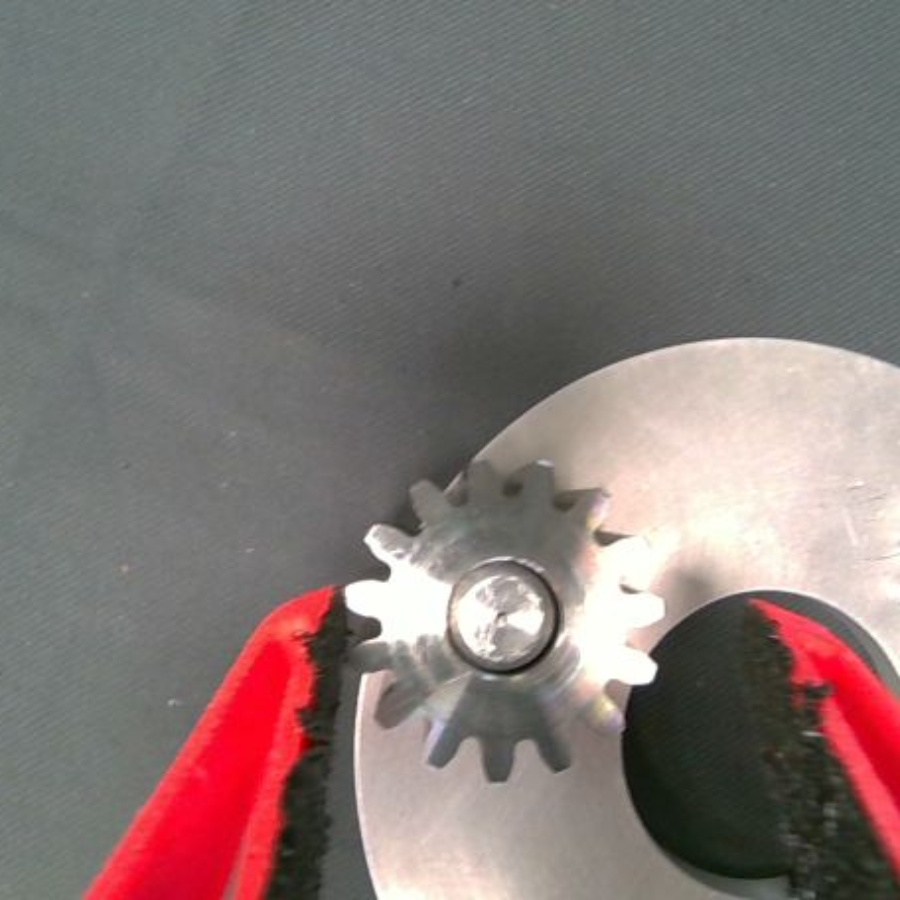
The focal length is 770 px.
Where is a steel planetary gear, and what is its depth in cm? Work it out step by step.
Pixel: (506, 608)
Edges: (355, 664), (647, 578)
Apparent size = √((647 - 355)² + (664 - 578)²) = 304 px
Real size ≈ 3.8 cm
Distance from the camera = focal length · real size / apparent size = 770 · 3.8 / 304 = 9.6 cm
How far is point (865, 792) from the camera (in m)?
0.067
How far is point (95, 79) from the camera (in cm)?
12.9
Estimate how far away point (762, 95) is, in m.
0.139
